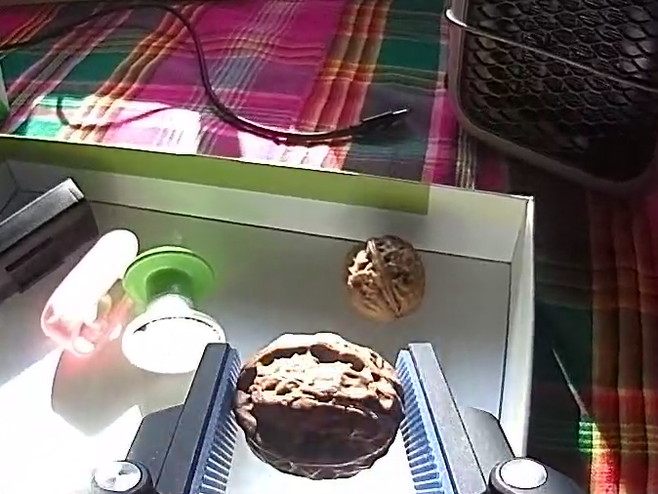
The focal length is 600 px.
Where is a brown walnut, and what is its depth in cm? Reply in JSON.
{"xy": [319, 415], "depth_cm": 10.1}
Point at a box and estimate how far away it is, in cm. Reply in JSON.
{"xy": [220, 185], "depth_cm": 23.9}
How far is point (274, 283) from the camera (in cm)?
22.8
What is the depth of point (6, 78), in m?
0.370
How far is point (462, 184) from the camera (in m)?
0.261
